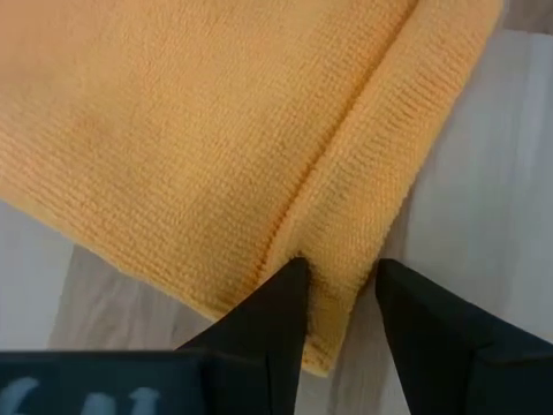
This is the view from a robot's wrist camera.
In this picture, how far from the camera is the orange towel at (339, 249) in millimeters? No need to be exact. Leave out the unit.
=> 101
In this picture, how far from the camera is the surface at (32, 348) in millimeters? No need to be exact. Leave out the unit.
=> 123
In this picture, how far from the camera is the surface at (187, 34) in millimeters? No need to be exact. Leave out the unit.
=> 114
